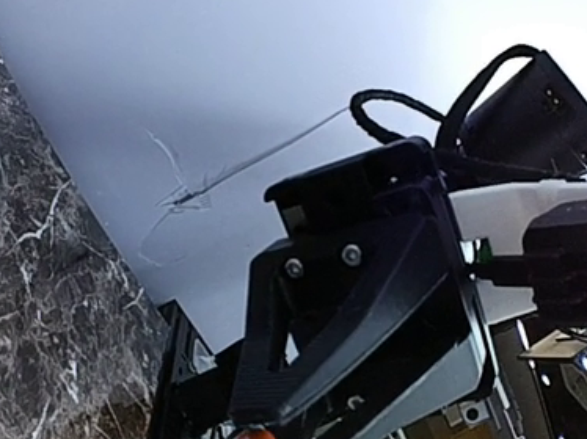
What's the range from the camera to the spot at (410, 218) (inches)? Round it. 7 in.
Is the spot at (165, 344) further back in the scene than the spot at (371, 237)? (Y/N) Y.
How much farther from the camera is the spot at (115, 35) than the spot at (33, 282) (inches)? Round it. 9 in.
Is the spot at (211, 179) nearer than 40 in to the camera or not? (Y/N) Y.
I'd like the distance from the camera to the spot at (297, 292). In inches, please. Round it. 7 in.
